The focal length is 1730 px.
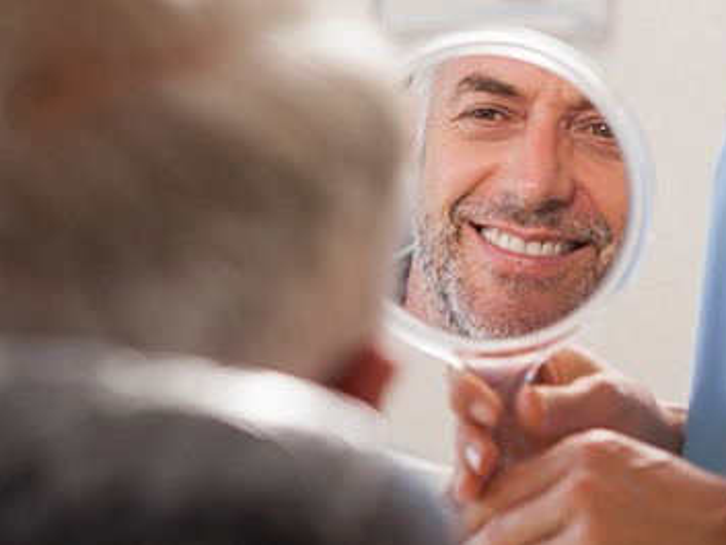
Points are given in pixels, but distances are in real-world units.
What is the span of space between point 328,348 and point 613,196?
1.97ft

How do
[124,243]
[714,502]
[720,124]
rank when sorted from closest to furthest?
[124,243] → [714,502] → [720,124]

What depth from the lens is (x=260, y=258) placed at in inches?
22.5

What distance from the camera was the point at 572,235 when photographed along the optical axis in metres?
1.20

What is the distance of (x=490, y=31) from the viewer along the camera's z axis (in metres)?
1.21

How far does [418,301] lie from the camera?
3.84ft

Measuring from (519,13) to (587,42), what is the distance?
116mm

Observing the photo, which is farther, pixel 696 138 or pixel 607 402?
pixel 696 138

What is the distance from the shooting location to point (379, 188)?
61 centimetres

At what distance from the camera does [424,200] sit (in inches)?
48.9

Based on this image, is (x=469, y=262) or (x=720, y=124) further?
(x=720, y=124)

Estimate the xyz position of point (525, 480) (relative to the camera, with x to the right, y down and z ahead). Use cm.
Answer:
(10, 13, 109)

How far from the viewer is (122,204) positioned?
54 cm

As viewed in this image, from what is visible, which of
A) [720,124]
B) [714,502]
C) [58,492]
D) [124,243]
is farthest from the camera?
[720,124]

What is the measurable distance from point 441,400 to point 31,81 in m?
2.17

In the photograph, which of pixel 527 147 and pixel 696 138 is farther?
pixel 696 138

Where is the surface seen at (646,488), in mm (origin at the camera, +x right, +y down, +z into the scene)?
(170, 130, 1031)

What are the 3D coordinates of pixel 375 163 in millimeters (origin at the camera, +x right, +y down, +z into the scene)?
(4, -38, 605)

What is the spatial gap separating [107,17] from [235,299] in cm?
10

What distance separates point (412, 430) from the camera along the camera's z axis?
2.71 m

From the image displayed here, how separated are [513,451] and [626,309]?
154 centimetres

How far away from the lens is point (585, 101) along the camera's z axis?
120 centimetres

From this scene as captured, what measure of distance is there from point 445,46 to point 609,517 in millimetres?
337
